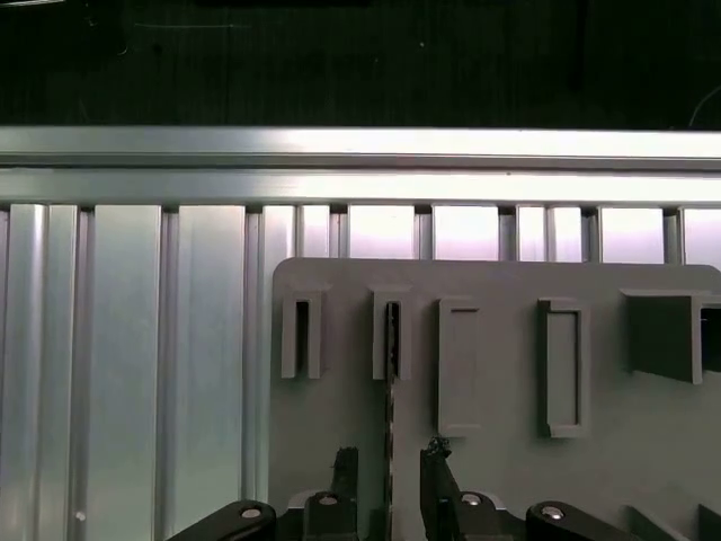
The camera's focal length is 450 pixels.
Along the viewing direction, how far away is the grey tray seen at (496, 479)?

The depth is 197 mm.

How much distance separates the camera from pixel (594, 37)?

Roughly 1057 mm from the viewpoint.

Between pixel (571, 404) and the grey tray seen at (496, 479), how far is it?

Just about 47 mm.

